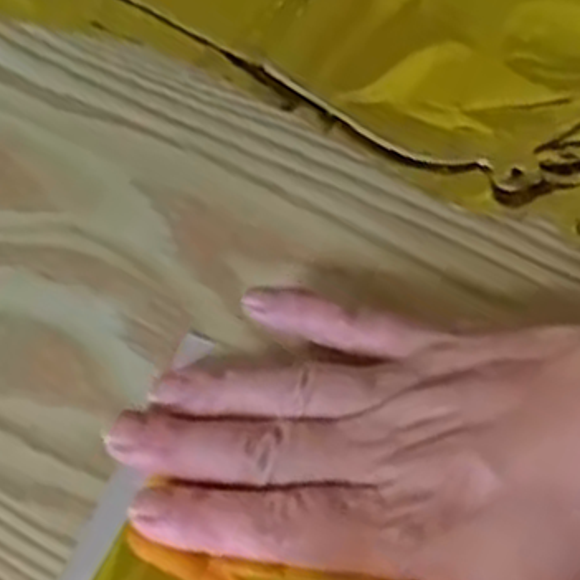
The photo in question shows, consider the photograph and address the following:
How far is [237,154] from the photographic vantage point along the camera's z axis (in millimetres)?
411

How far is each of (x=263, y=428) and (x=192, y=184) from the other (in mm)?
101

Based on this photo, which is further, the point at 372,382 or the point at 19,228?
the point at 19,228

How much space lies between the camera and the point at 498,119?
0.403m

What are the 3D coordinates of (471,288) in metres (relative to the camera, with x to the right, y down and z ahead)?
(0.058, -0.001, 0.382)

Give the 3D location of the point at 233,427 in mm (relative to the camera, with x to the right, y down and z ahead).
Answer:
(-16, 39, 344)

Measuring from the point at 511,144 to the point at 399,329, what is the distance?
9.2 centimetres

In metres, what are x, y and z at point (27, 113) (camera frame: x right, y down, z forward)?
(-0.093, -0.063, 0.422)

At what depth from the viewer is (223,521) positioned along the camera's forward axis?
1.081 feet

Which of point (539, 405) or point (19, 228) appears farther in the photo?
point (19, 228)

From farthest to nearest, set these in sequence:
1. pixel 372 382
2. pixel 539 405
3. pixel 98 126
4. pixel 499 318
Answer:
pixel 98 126
pixel 499 318
pixel 372 382
pixel 539 405

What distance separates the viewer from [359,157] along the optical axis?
409mm

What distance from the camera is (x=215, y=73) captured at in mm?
429

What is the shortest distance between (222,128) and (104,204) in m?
0.050

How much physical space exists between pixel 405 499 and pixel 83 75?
20.5 cm

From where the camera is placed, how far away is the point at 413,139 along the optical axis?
0.408 meters

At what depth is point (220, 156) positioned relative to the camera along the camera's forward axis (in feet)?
1.348

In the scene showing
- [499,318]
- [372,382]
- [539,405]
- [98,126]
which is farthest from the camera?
[98,126]

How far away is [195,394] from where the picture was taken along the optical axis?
1.162 ft

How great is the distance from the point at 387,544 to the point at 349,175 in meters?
0.139

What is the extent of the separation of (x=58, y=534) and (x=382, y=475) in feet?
0.319

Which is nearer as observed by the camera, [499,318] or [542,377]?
[542,377]

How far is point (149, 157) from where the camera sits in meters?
0.410
